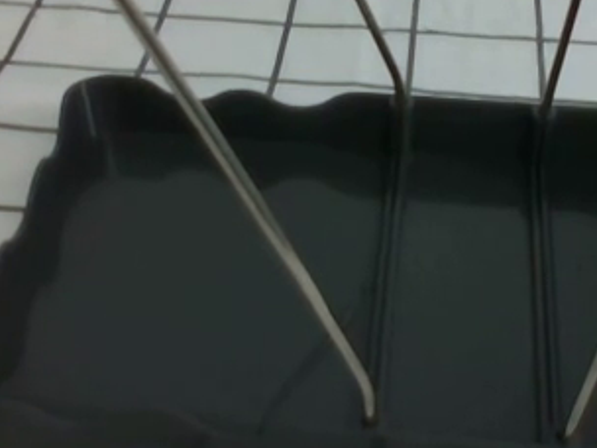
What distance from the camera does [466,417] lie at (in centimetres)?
32.6

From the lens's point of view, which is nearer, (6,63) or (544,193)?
(544,193)

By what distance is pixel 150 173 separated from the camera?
0.401 metres

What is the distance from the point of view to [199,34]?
47.2 cm

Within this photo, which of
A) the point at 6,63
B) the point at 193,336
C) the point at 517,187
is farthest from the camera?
the point at 6,63

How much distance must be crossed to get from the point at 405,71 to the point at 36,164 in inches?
5.57

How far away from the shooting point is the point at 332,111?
410 millimetres

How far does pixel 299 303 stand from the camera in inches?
14.11

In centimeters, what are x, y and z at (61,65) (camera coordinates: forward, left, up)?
(45.5, 8.8, 5.9)

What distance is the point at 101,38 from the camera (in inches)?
18.49

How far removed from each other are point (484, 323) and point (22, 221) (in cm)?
14.1

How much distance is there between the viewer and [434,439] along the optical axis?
289 mm

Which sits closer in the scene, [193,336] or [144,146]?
[193,336]

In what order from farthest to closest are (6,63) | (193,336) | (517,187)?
(6,63) → (517,187) → (193,336)

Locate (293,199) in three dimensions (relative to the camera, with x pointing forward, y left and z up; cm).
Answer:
(39.3, 0.2, 0.8)

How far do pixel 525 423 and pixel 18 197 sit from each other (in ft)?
0.591

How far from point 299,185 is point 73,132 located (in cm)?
7.5

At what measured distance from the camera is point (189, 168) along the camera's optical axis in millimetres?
403

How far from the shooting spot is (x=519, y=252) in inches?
14.74

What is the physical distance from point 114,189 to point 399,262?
97 millimetres

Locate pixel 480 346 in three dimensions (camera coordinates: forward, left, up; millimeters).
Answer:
(345, -53, -36)

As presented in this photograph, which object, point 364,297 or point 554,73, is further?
point 554,73

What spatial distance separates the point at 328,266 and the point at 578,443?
0.096 meters
